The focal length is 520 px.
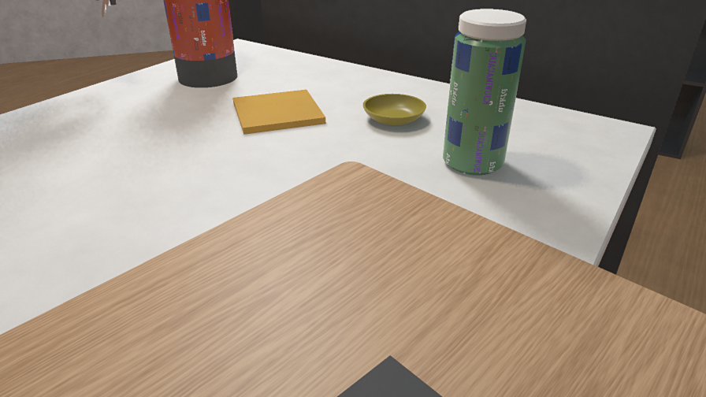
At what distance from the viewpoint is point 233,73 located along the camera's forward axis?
2.551 feet

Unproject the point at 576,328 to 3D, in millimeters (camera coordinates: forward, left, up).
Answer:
(356, -153, -89)

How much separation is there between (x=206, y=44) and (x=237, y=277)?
17.38 inches

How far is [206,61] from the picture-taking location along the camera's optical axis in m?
0.74

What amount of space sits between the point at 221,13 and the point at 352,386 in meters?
0.61

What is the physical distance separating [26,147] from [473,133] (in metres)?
0.50

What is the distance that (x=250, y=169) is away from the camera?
0.55 m

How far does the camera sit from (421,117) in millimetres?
665

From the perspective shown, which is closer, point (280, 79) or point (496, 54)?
point (496, 54)

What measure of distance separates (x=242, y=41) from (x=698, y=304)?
1231 millimetres

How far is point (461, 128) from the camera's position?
0.51m

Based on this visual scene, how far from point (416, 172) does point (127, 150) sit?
1.065 feet

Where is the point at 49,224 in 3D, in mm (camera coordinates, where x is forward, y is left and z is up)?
(465, 271, -24)

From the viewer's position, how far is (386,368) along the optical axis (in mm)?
258

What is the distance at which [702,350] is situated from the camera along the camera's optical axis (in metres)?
0.34

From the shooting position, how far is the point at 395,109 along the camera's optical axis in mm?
676

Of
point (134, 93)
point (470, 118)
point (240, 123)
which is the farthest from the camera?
point (134, 93)

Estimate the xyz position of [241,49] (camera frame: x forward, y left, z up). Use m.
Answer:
(0.919, 0.197, 0.263)

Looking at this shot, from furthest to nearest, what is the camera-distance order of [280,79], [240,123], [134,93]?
[280,79] > [134,93] > [240,123]

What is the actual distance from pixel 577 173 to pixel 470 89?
0.15 metres

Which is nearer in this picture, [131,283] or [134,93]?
[131,283]

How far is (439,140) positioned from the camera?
60.9 centimetres
